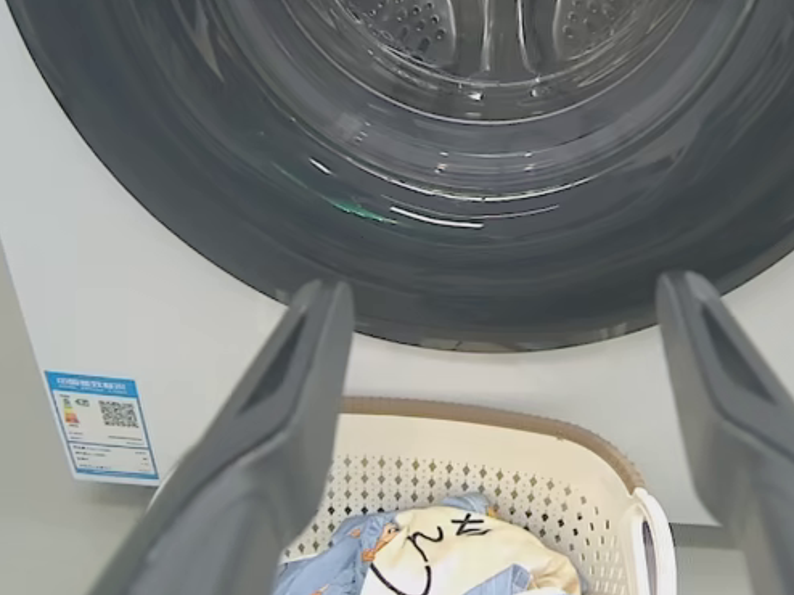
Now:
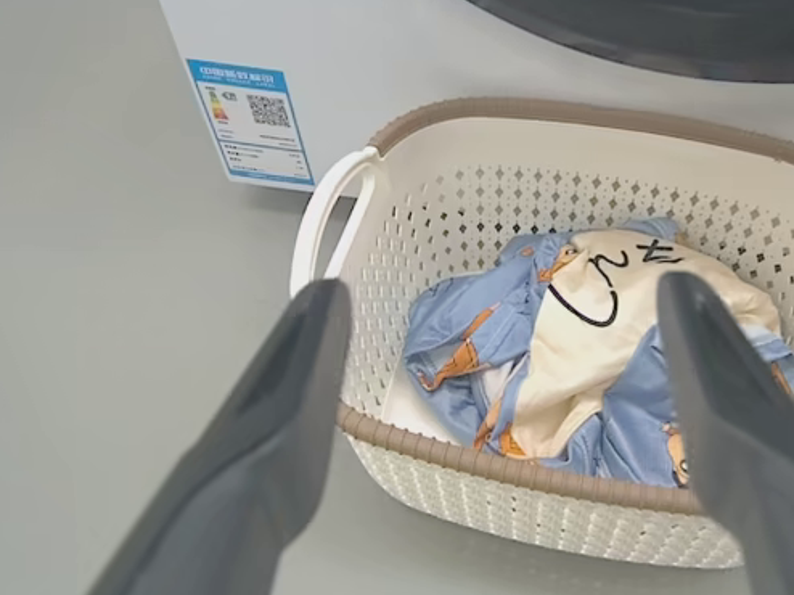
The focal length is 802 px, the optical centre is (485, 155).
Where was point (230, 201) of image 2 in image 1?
[73, 499]
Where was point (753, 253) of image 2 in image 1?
[554, 519]
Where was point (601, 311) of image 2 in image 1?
[417, 585]
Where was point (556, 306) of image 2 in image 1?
[377, 584]
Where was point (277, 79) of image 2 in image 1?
[128, 386]
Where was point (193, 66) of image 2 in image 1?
[50, 377]
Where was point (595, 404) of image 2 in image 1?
out of view
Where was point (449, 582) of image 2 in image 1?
out of view
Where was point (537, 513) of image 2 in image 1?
out of view
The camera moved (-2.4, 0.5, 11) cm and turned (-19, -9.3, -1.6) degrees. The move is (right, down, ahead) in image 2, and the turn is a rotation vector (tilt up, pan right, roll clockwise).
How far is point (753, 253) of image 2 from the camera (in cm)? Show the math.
Match in image 1: (554, 519)
Lens distortion: small
Corrected for the turn = (554, 519) rotated by (19, 9.3, 1.6) degrees = (671, 239)
Disparity in x = 671 - 753 = -82 px
Pixels from centre = 671 - 485 = 186 px
Depth = (focal length × move right - pixels from centre × move ahead) / disparity = (802 × (-2.4) - 186 × 11) / (-82) = (-1924.8 - 2046) / (-82) = -3970.8 / (-82) = 48.4 cm
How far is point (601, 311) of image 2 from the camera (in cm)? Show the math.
Match in image 1: (417, 585)
Lens distortion: small
Corrected for the turn = (417, 585) rotated by (19, 9.3, 1.6) degrees = (542, 284)
Disparity in x = 542 - 601 = -59 px
Pixels from centre = 542 - 485 = 57 px
Depth = (focal length × move right - pixels from centre × move ahead) / disparity = (802 × (-2.4) - 57 × 11) / (-59) = (-1924.8 - 627) / (-59) = -2551.8 / (-59) = 43.3 cm
